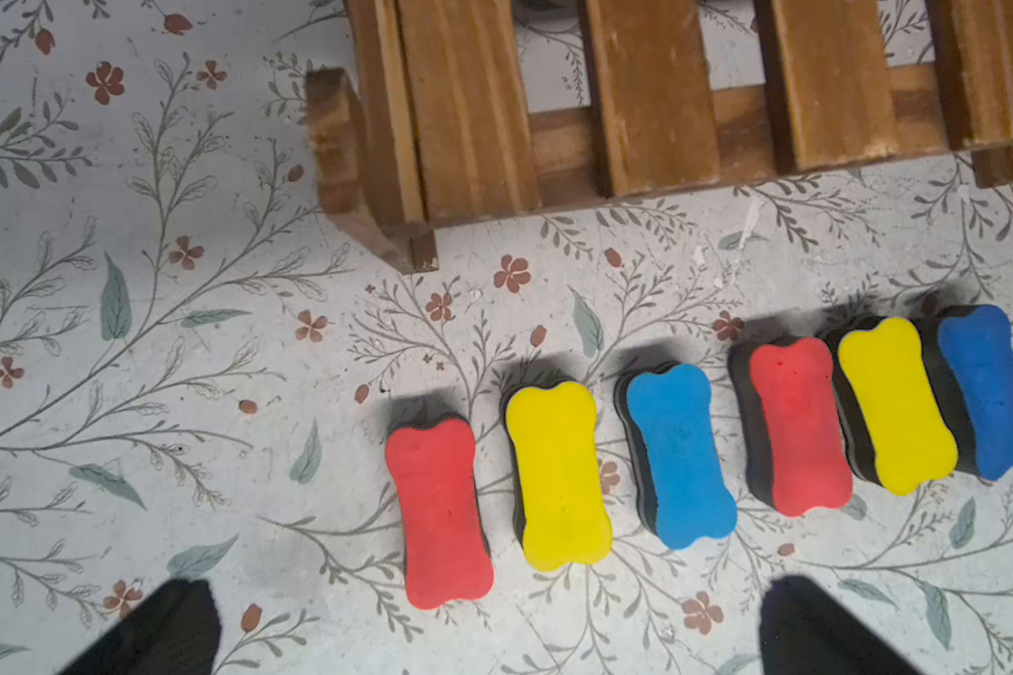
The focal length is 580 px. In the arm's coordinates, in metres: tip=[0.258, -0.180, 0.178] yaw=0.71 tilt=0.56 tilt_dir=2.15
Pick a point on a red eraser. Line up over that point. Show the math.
Red eraser: at (430, 457)
Spot straight below the gripper: (449, 442)
Offset right in the picture ≈ -0.008 m
Offset up in the picture ≈ -0.005 m
Picture right, in the arm's axes = (cos(yaw), sin(yaw)) = (cos(0.71), sin(0.71)) = (0.758, 0.652)
Picture up, in the arm's axes = (-sin(yaw), cos(yaw)) = (-0.652, 0.758)
Move = offset right · picture right + offset up · picture up = -0.008 · (0.758, 0.652) + (-0.005) · (-0.652, 0.758) = (-0.003, -0.009) m
Goal = tip + move = (0.258, -0.180) + (-0.003, -0.009) = (0.255, -0.189) m
Distance to move = √((-0.003)² + (-0.009)²) = 0.009 m
Lined up to begin with (within 0.02 m)? 0.009 < 0.02, so yes
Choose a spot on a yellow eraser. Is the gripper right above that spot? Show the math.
Yellow eraser: at (562, 521)
Spot straight below the gripper: (449, 442)
Offset right in the picture ≈ 0.046 m
Offset up in the picture ≈ -0.031 m
Picture right, in the arm's axes = (cos(yaw), sin(yaw)) = (cos(0.71), sin(0.71)) = (0.758, 0.652)
Picture up, in the arm's axes = (-sin(yaw), cos(yaw)) = (-0.652, 0.758)
Move = offset right · picture right + offset up · picture up = 0.046 · (0.758, 0.652) + (-0.031) · (-0.652, 0.758) = (0.055, 0.006) m
Goal = tip + move = (0.258, -0.180) + (0.055, 0.006) = (0.313, -0.174) m
Distance to move = √(0.055² + 0.006²) = 0.055 m
Lined up (within 0.02 m)? 0.055 ≥ 0.02, so no
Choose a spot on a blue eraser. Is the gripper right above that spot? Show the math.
Blue eraser: at (689, 507)
Spot straight below the gripper: (449, 442)
Offset right in the picture ≈ 0.101 m
Offset up in the picture ≈ -0.027 m
Picture right, in the arm's axes = (cos(yaw), sin(yaw)) = (cos(0.71), sin(0.71)) = (0.758, 0.652)
Picture up, in the arm's axes = (-sin(yaw), cos(yaw)) = (-0.652, 0.758)
Move = offset right · picture right + offset up · picture up = 0.101 · (0.758, 0.652) + (-0.027) · (-0.652, 0.758) = (0.094, 0.045) m
Goal = tip + move = (0.258, -0.180) + (0.094, 0.045) = (0.352, -0.135) m
Distance to move = √(0.094² + 0.045²) = 0.104 m
Lined up (within 0.02 m)? 0.104 ≥ 0.02, so no
